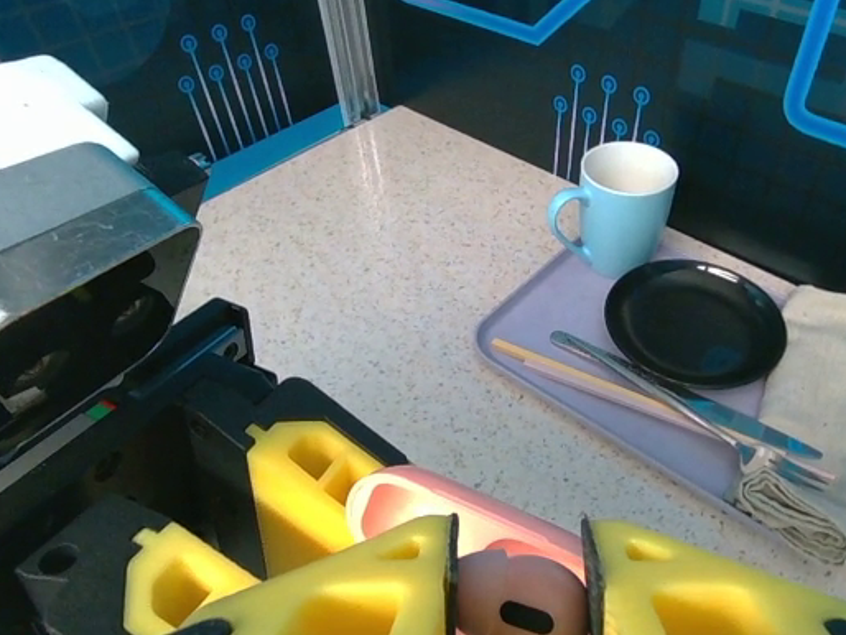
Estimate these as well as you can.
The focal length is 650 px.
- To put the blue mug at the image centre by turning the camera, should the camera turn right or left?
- right
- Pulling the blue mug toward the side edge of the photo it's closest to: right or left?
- right
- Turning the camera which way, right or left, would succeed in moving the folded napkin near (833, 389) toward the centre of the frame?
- right
